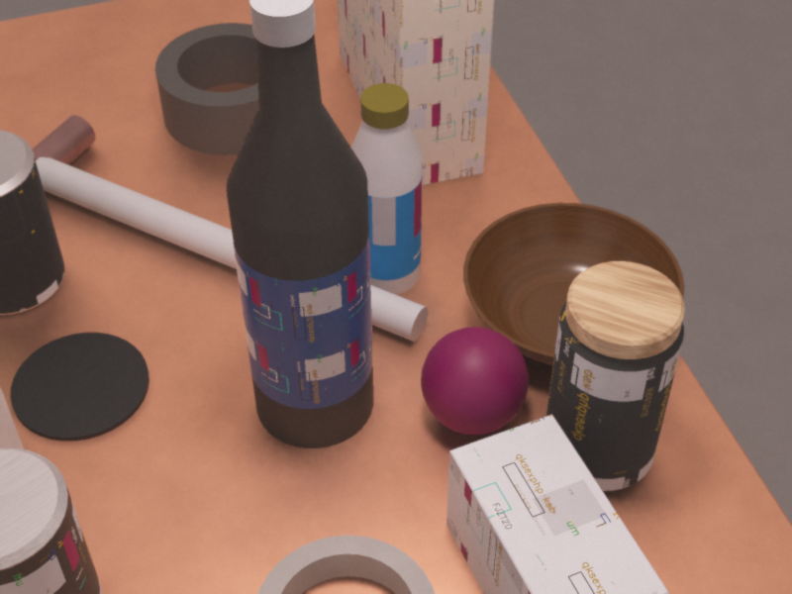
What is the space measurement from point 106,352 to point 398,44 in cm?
28.8

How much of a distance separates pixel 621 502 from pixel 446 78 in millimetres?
324

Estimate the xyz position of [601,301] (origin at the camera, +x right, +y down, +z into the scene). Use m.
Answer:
(0.111, 0.002, 0.670)

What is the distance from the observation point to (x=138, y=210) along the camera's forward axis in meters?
0.890

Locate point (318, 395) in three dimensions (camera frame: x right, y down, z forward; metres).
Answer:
(-0.046, 0.059, 0.735)

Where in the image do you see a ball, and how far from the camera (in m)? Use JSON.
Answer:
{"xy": [474, 380], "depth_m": 0.733}

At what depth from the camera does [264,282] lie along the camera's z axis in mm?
671

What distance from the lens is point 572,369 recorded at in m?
0.682

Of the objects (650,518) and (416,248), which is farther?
(416,248)

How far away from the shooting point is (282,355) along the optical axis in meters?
0.711

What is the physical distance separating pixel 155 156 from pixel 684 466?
471 mm

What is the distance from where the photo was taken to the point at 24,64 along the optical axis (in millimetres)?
1052

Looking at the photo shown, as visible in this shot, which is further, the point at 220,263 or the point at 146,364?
the point at 220,263

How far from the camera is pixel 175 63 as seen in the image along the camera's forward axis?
97.1 cm

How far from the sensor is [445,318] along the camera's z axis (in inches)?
33.37

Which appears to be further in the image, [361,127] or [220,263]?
[220,263]

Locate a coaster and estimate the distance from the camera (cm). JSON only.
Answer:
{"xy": [79, 386], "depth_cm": 80.2}

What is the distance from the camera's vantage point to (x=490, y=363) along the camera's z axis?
28.97 inches

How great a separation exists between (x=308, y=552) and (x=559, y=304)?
26.5 centimetres
